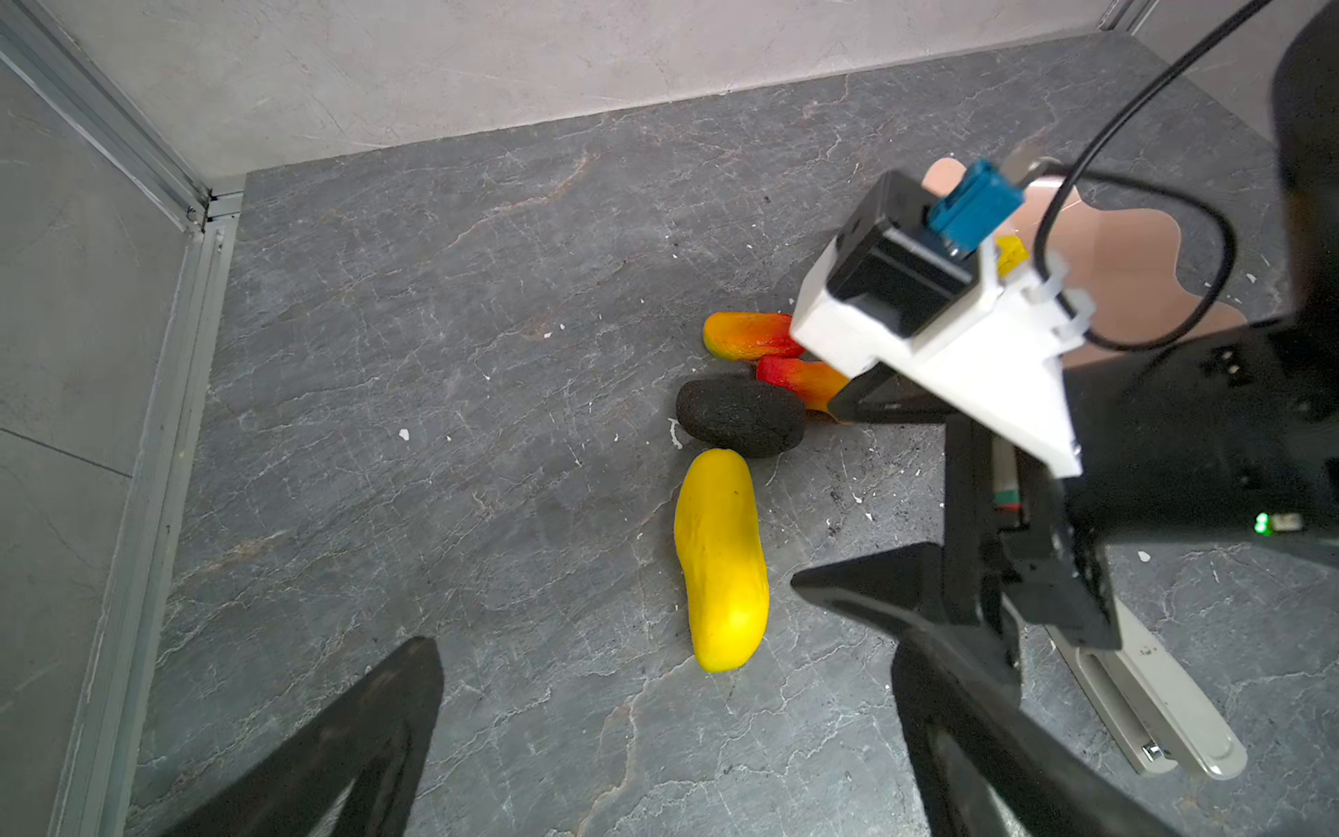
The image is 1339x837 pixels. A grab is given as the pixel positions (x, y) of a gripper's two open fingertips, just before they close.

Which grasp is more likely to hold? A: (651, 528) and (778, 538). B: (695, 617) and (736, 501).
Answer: A

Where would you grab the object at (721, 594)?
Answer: [[659, 561], [773, 550]]

